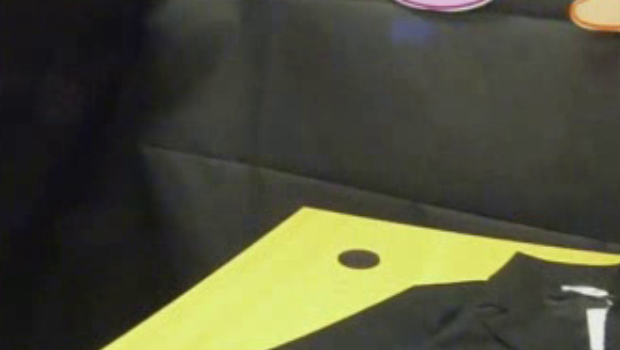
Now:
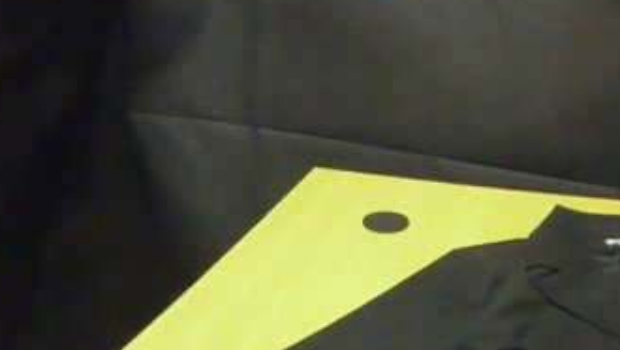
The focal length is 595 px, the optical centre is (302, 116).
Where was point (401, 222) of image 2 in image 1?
[372, 260]
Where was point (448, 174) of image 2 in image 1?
[427, 218]
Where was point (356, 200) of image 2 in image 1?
[335, 238]
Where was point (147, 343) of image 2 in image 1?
[119, 349]
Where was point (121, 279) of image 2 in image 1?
[119, 299]
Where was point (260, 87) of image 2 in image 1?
[261, 128]
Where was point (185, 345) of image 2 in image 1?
out of view
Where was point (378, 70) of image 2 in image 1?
[371, 118]
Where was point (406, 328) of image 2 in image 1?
out of view
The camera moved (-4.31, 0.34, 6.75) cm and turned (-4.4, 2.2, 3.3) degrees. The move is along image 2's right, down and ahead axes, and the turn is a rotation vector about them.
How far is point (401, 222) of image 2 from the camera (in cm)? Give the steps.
In image 1: (372, 260)
Lens distortion: too large to triangulate
Depth ≈ 62.8 cm
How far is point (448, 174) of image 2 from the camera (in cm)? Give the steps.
In image 1: (427, 218)
Lens distortion: too large to triangulate
Depth ≈ 89.5 cm
